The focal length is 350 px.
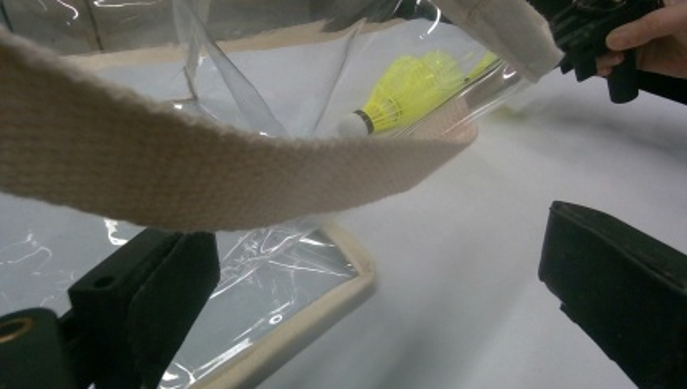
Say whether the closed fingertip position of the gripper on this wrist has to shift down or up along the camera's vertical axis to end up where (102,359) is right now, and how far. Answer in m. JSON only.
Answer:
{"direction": "down", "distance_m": 0.021}

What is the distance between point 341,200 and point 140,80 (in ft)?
1.118

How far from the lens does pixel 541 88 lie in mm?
438

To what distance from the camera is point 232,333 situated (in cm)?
15.7

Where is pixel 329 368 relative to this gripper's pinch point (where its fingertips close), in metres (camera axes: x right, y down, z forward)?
(-0.016, 0.069, 0.040)

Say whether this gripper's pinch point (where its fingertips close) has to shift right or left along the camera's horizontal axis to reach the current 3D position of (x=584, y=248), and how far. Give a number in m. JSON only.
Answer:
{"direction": "right", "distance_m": 0.043}

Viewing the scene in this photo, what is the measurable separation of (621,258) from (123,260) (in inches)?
3.70

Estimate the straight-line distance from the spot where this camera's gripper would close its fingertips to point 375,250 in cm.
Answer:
9.9

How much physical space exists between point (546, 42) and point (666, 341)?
0.076 metres

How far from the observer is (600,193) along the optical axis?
0.923 ft

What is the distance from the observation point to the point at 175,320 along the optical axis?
72 mm

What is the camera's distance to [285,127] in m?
0.301

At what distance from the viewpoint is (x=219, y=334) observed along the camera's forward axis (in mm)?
156

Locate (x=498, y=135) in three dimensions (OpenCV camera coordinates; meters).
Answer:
(0.147, -0.056, 0.333)

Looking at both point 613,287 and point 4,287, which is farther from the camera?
point 4,287

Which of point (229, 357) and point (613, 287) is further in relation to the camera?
point (229, 357)

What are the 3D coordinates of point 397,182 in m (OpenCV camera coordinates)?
(0.014, -0.003, 0.089)

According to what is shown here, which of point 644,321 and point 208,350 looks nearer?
point 644,321

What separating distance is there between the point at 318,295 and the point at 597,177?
27.0cm

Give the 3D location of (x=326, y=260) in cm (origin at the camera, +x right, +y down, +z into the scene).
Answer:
(-0.9, 3.6, 19.2)

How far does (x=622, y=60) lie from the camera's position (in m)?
0.332

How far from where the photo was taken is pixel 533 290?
0.200m

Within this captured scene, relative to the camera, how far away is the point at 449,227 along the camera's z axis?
231 mm

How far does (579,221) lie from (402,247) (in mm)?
138

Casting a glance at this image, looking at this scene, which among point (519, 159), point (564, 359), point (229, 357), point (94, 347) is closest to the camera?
point (94, 347)

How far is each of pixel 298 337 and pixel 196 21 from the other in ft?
0.713

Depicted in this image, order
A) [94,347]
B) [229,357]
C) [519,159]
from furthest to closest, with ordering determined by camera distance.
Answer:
[519,159]
[229,357]
[94,347]
